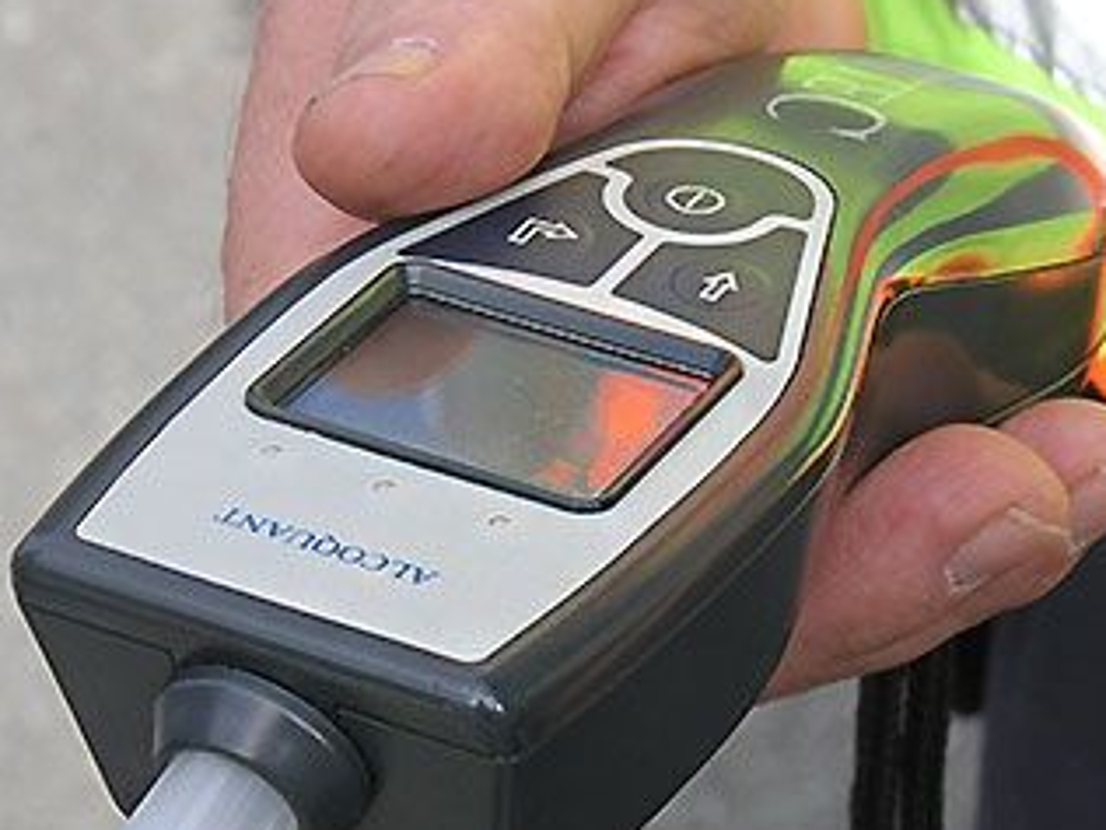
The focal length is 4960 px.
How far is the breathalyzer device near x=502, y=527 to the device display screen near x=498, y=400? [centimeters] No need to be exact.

About 3 centimeters apart.

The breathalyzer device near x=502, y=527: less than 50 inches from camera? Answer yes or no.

yes

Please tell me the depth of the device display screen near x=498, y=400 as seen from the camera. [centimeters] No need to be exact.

About 57 centimeters.

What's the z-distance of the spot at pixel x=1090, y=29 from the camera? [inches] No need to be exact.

Looks like 26 inches.

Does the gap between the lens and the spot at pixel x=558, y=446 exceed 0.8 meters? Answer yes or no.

no

